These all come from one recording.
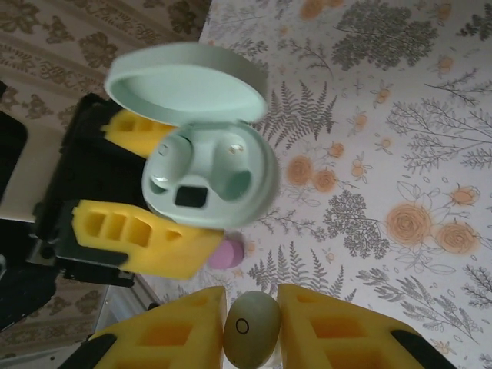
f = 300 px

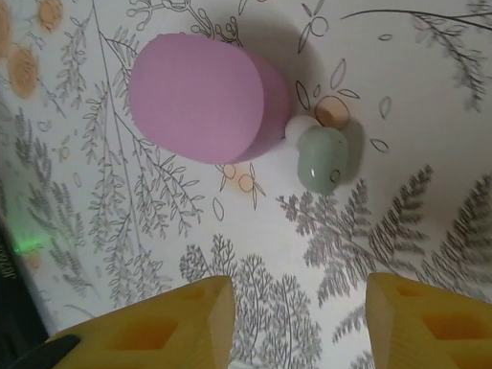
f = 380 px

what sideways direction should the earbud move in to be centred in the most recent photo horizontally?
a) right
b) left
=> b
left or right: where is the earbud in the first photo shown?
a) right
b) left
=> b
